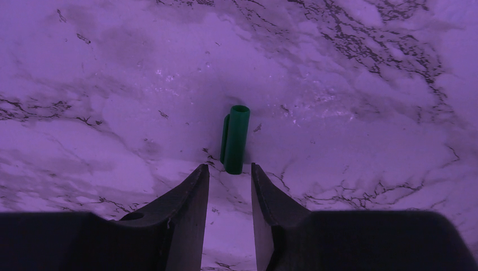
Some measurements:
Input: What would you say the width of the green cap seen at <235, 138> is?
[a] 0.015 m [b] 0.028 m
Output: [a]
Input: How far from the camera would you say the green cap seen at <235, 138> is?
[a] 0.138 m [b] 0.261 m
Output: [a]
